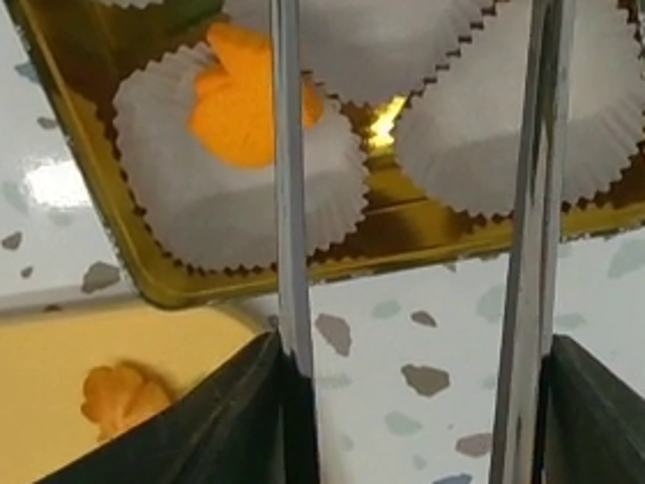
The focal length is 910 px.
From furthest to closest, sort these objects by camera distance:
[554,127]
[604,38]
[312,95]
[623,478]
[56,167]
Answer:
[56,167] > [312,95] > [604,38] > [554,127] > [623,478]

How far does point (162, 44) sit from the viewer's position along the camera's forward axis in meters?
0.285

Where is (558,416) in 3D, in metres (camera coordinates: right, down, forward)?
(0.033, 0.024, 0.124)

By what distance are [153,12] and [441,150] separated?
0.096 m

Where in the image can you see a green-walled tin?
[408, 238]

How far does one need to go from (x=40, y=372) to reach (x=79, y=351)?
22 millimetres

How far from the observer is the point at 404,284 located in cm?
34.0

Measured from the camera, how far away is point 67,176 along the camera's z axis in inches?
13.52

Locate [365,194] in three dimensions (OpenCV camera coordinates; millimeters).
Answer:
(14, -15, 292)

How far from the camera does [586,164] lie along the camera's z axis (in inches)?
10.89

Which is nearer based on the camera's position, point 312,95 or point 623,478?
point 623,478

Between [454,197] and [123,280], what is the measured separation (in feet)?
0.469

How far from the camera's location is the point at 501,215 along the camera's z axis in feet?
0.945

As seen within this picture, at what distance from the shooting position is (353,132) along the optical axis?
28.3 cm

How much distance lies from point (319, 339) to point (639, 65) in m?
0.165

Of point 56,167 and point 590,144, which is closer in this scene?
point 590,144

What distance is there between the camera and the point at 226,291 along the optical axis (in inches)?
12.04

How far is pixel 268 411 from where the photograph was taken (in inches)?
4.90
